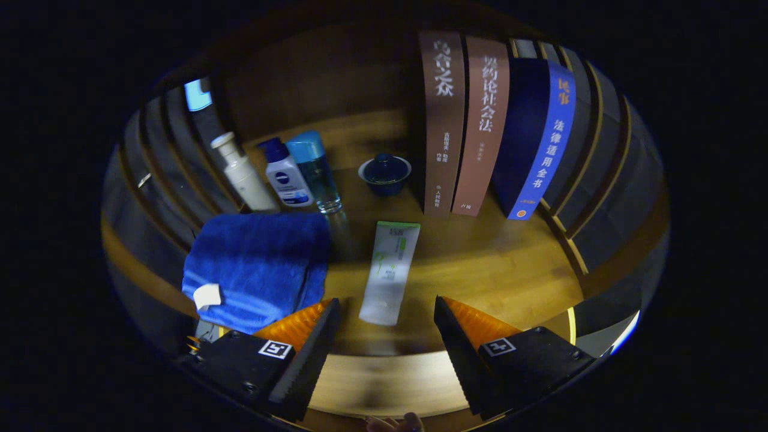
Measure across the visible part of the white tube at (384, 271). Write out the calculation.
True size ≈ 4.4 cm
Edges: (370, 268), (407, 276)
Apparent size = √((407 - 370)² + (276 - 268)²) = 38 px
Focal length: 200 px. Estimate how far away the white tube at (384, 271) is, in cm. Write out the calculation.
Distance = focal length · true size / apparent size = 200 · 4.4 / 38 = 23.2 cm
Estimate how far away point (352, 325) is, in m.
0.175
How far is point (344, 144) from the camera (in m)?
0.326
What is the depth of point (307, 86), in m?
0.219
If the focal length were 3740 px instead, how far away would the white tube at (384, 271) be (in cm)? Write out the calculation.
Distance = focal length · true size / apparent size = 3740 · 4.4 / 38 = 433.1 cm
